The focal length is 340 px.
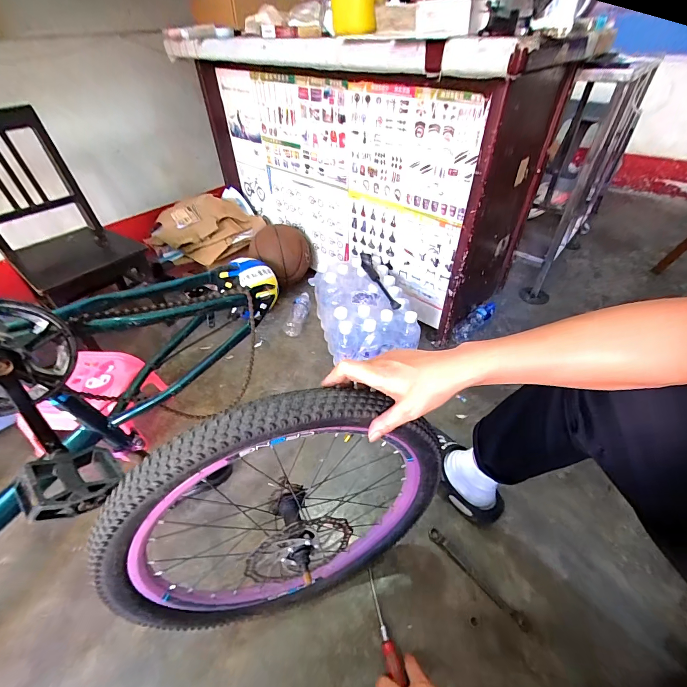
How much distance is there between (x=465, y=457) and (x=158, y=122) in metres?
1.56

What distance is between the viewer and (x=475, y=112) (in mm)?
731

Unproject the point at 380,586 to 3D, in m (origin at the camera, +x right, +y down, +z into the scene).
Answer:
(0.072, 0.472, 0.659)

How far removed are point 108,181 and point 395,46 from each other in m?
1.13

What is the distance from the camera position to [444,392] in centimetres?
36.5

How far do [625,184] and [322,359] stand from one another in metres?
2.08

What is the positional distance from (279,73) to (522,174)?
0.76 m

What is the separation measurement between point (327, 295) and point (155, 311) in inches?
23.00

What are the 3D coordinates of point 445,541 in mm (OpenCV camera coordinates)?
(207, 403, 691)

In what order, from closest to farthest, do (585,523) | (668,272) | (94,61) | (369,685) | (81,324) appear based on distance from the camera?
(81,324), (369,685), (585,523), (94,61), (668,272)

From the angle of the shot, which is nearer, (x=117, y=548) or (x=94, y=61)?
(x=117, y=548)

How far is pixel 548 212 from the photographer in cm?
168.2

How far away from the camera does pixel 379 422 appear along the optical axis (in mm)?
392

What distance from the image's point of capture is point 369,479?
0.76m

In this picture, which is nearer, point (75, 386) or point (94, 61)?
point (75, 386)

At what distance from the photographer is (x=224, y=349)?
0.64 m

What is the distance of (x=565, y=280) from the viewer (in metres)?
1.40

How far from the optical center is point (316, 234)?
130.2cm

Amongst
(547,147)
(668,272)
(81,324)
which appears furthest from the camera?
(668,272)

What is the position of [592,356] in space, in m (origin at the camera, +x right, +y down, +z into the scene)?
(0.252, 0.013, 0.342)

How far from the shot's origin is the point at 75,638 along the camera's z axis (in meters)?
0.60

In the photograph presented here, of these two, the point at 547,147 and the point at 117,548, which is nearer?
the point at 117,548

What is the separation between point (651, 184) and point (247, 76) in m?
2.20
